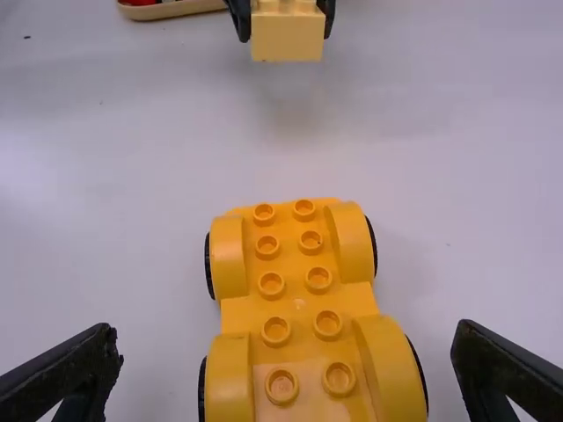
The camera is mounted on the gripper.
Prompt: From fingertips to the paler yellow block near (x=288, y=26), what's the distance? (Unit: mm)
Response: 126

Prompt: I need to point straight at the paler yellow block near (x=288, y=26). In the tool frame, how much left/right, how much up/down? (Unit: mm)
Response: right: 1; up: 81

